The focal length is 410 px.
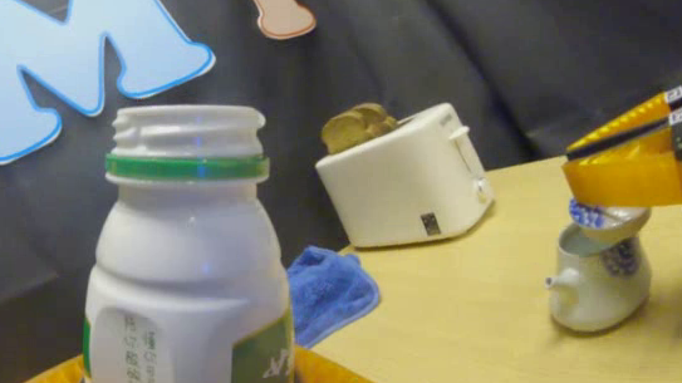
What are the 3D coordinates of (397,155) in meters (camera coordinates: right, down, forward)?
(0.071, -0.048, 0.485)

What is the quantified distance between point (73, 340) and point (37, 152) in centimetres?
30.3

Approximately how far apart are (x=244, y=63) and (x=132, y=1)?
0.21 metres

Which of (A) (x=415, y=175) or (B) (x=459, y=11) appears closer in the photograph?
(A) (x=415, y=175)

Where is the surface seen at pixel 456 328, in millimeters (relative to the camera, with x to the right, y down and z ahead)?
(110, 128, 318)

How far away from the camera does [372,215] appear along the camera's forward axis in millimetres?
567

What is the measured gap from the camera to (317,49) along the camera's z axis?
2.298 ft

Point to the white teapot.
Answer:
(599,285)

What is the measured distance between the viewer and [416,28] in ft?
2.45

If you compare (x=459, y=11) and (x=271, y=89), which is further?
(x=459, y=11)

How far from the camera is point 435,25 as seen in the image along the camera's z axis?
740 millimetres

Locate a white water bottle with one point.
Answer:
[186, 304]

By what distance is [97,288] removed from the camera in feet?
0.24

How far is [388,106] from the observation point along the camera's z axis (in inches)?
30.58

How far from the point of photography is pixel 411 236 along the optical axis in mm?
528

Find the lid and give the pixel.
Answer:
(609, 217)

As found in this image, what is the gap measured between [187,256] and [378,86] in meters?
0.75

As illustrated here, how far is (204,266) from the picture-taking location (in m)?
0.07

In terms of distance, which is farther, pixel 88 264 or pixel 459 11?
pixel 459 11

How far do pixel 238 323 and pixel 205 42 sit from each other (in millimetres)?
586
